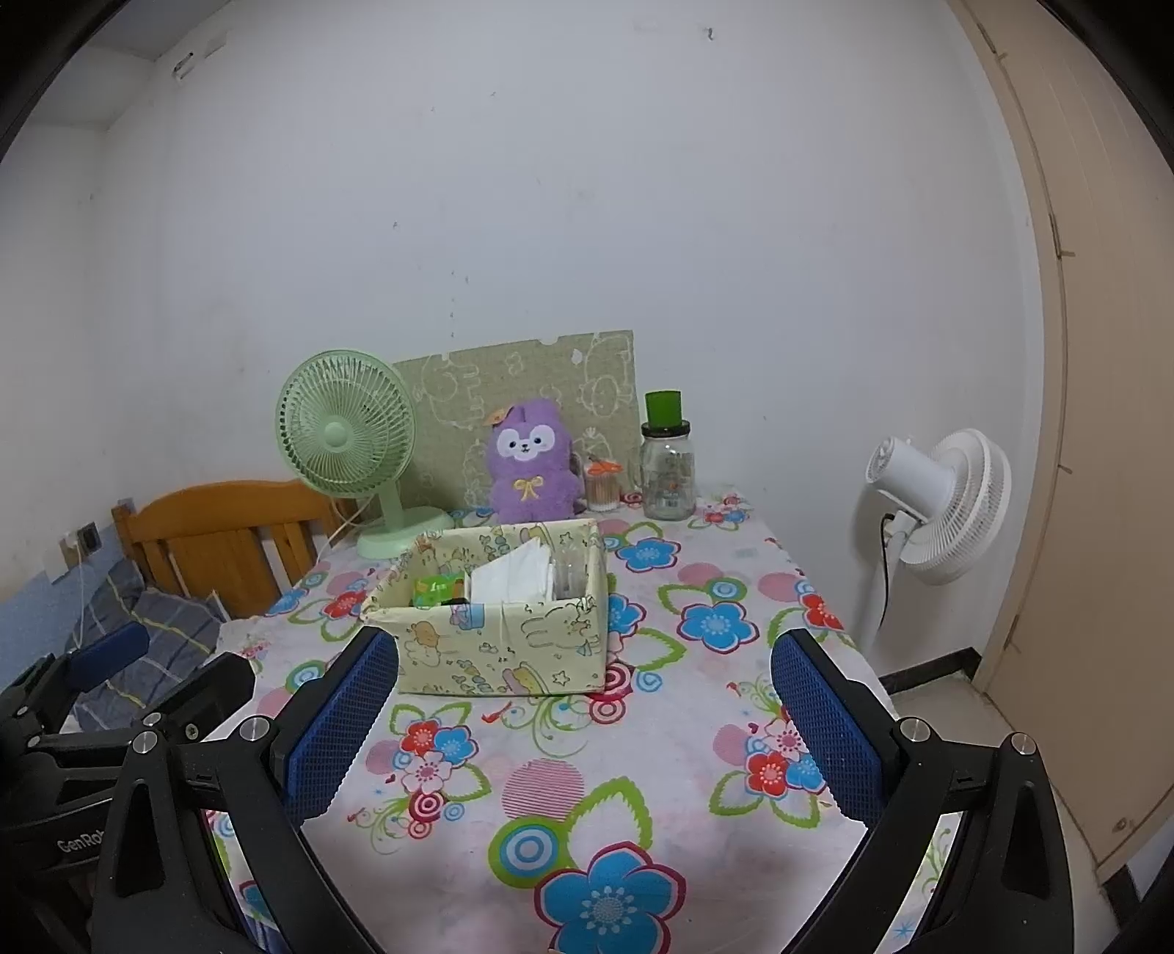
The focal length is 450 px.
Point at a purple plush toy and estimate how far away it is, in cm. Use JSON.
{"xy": [527, 455], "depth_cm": 67.8}
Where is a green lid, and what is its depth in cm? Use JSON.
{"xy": [662, 405], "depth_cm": 62.1}
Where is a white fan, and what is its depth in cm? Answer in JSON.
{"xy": [952, 494], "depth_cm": 57.4}
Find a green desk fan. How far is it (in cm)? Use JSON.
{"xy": [344, 409], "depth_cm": 53.5}
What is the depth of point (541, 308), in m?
0.70
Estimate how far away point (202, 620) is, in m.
0.77
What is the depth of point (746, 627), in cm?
41.3
